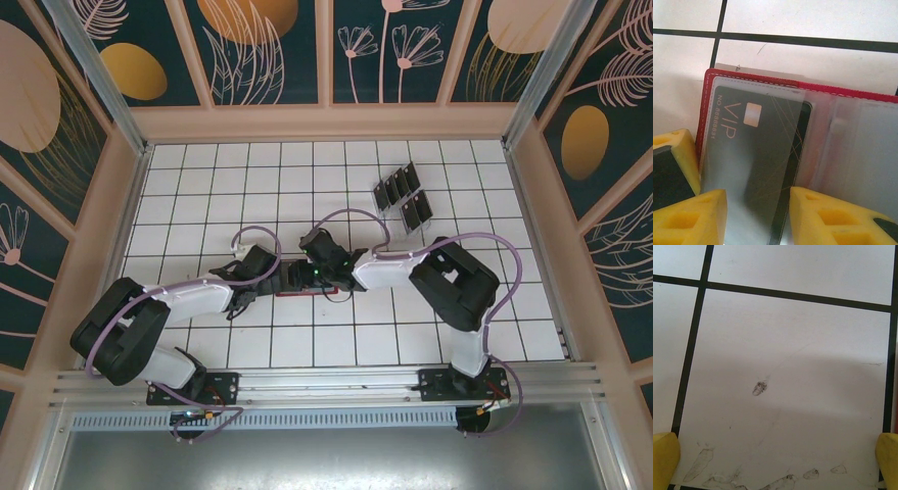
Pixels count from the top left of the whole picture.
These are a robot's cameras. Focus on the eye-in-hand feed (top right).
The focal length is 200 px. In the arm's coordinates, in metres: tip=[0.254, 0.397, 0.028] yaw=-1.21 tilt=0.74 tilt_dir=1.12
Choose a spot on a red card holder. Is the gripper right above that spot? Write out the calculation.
Red card holder: pixel (854, 94)
Going straight down, the gripper lands at: (766, 193)
Gap right in the picture ~ 0.042 m
Gap up in the picture ~ 0.045 m
Picture right, in the arm's axes = (cos(yaw), sin(yaw)) = (cos(-1.21), sin(-1.21)) = (0.353, -0.936)
Picture up, in the arm's axes = (-sin(yaw), cos(yaw)) = (0.936, 0.353)
Move = gap right * picture right + gap up * picture up = 0.042 * (0.353, -0.936) + 0.045 * (0.936, 0.353) = (0.057, -0.023) m
Goal = tip + move = (0.254, 0.397) + (0.057, -0.023) = (0.311, 0.374) m
Length of the move = sqrt(0.057**2 + (-0.023)**2) = 0.061 m
Lined up (within 0.02 m)? 0.061 >= 0.02, so no
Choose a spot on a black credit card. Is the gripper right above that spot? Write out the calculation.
Black credit card: pixel (753, 148)
Going straight down, the gripper lands at: (766, 193)
Gap right in the picture ~ -0.006 m
Gap up in the picture ~ 0.023 m
Picture right, in the arm's axes = (cos(yaw), sin(yaw)) = (cos(-1.21), sin(-1.21)) = (0.353, -0.936)
Picture up, in the arm's axes = (-sin(yaw), cos(yaw)) = (0.936, 0.353)
Move = gap right * picture right + gap up * picture up = -0.006 * (0.353, -0.936) + 0.023 * (0.936, 0.353) = (0.019, 0.014) m
Goal = tip + move = (0.254, 0.397) + (0.019, 0.014) = (0.273, 0.411) m
Length of the move = sqrt(0.019**2 + 0.014**2) = 0.024 m
Lined up (within 0.02 m)? 0.024 >= 0.02, so no
